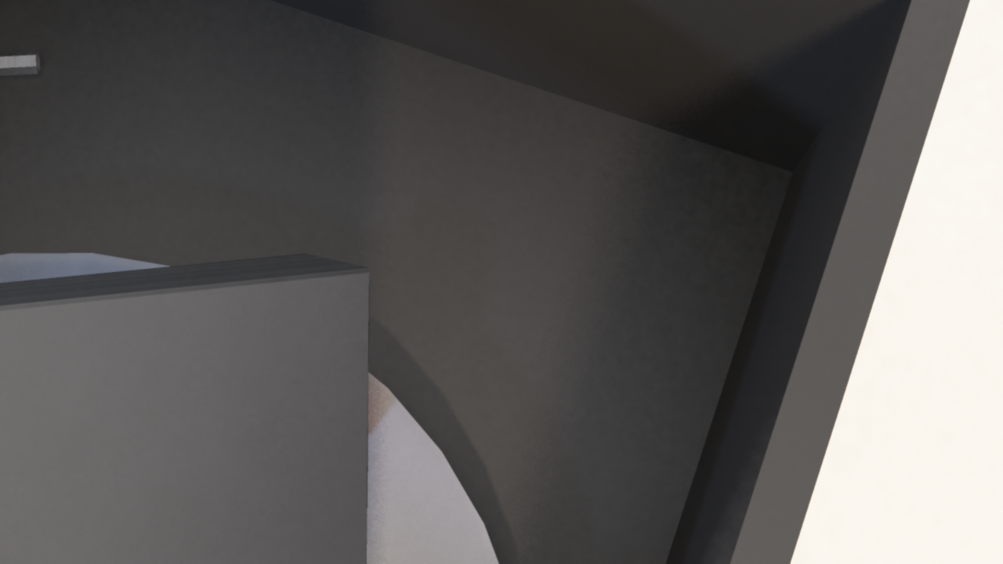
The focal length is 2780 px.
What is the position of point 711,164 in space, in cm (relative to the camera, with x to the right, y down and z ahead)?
(5.7, -3.2, 74.9)

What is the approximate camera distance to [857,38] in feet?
1.94

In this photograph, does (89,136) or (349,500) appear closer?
(349,500)

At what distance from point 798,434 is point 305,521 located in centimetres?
10.4

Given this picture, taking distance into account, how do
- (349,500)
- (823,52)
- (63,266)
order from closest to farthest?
1. (349,500)
2. (823,52)
3. (63,266)

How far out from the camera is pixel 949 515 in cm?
74.0

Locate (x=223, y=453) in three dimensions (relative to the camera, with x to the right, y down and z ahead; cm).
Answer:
(-5.4, 3.4, 54.4)

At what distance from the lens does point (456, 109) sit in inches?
29.56

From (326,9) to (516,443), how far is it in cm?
12.7

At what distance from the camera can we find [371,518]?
0.72 metres

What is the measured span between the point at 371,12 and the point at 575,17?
3.45 inches

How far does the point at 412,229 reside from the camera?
2.449 ft

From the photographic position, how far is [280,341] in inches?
21.63

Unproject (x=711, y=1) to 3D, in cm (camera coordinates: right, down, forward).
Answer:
(4.5, -6.1, 59.9)

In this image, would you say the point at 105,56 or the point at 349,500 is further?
the point at 105,56

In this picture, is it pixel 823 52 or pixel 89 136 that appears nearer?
pixel 823 52

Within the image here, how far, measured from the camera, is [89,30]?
0.75m

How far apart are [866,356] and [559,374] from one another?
83 mm

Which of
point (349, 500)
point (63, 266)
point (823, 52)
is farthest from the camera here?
point (63, 266)

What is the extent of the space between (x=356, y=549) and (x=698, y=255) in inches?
8.09

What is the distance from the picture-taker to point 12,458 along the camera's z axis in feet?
1.69

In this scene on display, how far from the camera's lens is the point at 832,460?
742 mm
